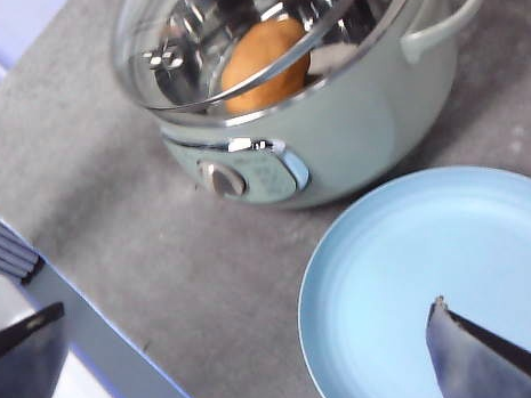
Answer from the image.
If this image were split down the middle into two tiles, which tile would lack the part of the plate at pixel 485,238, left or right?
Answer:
Left.
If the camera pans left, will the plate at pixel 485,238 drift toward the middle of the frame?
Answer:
No.
